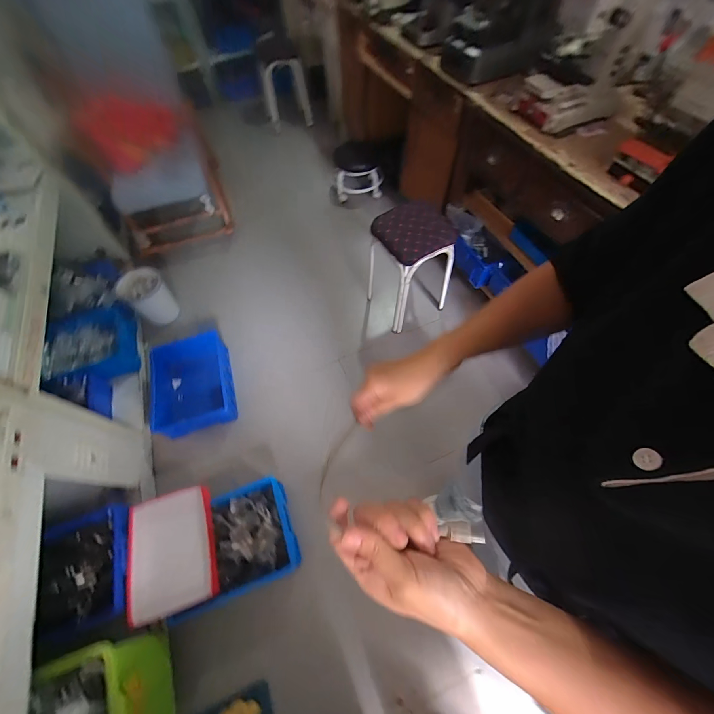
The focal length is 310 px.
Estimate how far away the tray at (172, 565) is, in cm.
99.9
